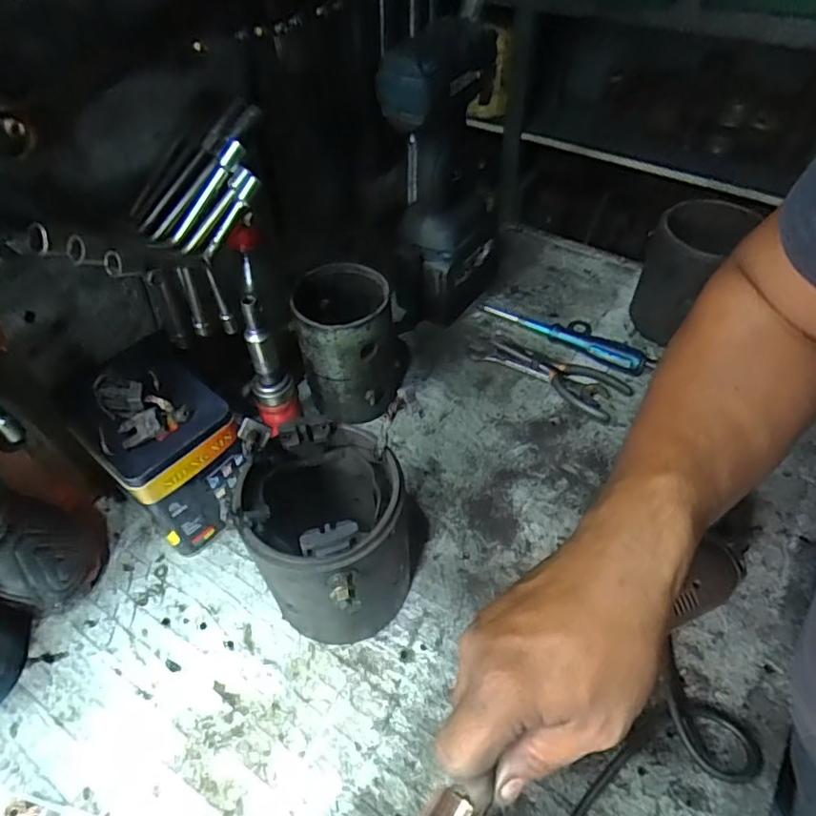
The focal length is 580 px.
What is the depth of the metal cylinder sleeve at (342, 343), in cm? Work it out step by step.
Edge pixels: (332, 263), (371, 422)
Real size parallel to the image plane ≈ 16.3 cm
Size in the image = sqrt((371 - 332)^2 + (422 - 263)^2) = 164 px
Depth = focal length * real size / size in the image = 580 * 16.3 / 164 = 57.6 cm
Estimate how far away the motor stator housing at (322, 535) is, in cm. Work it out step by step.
Edge pixels: (339, 426), (339, 646)
Real size parallel to the image plane ≈ 16.1 cm
Size in the image = 646 - 426 = 220 px
Depth = focal length * real size / size in the image = 580 * 16.1 / 220 = 42.4 cm
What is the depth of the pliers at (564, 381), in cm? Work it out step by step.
Edge pixels: (477, 350), (611, 419)
Real size parallel to the image plane ≈ 16.1 cm
Size in the image = sqrt((611 - 477)^2 + (419 - 350)^2) = 151 px
Depth = focal length * real size / size in the image = 580 * 16.1 / 151 = 61.8 cm
